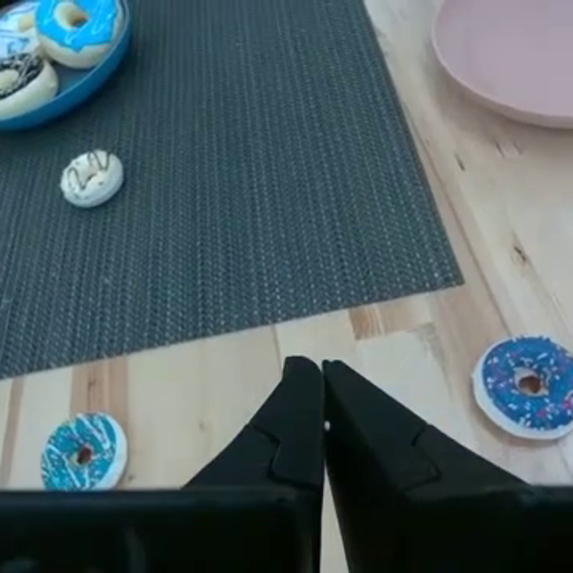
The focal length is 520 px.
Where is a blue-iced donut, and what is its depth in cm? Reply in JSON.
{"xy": [532, 392], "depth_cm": 23.8}
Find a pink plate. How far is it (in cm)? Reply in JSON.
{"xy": [549, 58], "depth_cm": 35.4}
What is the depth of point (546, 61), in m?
0.353
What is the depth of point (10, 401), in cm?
32.5
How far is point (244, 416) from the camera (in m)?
0.282
